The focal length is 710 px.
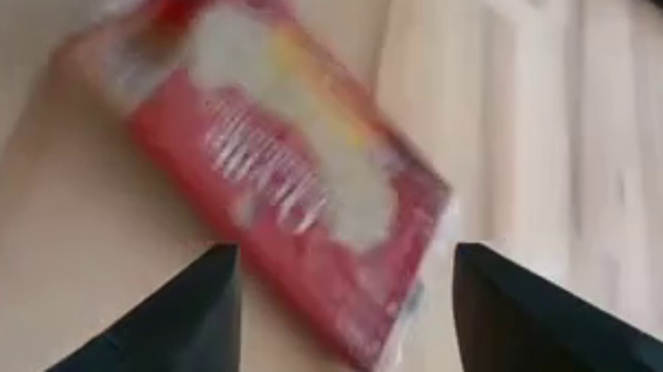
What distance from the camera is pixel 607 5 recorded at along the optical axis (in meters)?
0.519

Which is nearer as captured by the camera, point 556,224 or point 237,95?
point 237,95

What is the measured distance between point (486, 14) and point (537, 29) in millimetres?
46

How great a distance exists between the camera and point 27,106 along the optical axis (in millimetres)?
232

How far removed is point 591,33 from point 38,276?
0.406 m

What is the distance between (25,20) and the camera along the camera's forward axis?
242 mm

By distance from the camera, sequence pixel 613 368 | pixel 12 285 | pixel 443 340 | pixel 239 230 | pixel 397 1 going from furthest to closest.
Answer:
pixel 397 1, pixel 443 340, pixel 239 230, pixel 12 285, pixel 613 368

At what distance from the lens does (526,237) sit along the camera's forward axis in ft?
1.201

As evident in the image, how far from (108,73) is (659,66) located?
1.420 feet

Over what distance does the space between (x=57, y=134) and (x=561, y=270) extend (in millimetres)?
259

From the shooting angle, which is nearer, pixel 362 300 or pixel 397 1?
pixel 362 300

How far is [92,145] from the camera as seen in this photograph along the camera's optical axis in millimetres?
241

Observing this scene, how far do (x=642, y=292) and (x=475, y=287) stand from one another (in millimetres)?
349

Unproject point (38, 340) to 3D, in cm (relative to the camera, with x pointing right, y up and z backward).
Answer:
(-8.8, -4.6, -20.9)

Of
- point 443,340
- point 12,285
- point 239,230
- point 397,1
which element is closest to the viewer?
point 12,285

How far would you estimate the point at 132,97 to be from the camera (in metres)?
0.242

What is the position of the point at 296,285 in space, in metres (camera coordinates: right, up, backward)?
(-0.013, -0.036, -0.258)

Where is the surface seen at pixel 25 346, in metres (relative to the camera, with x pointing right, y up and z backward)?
(-0.091, -0.047, -0.206)

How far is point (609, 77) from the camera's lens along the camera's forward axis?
481 millimetres

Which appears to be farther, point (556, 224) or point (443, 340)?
point (556, 224)

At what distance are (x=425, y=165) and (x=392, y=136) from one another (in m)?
0.023

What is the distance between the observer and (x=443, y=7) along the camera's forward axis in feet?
1.304

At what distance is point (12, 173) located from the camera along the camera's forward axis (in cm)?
22.1
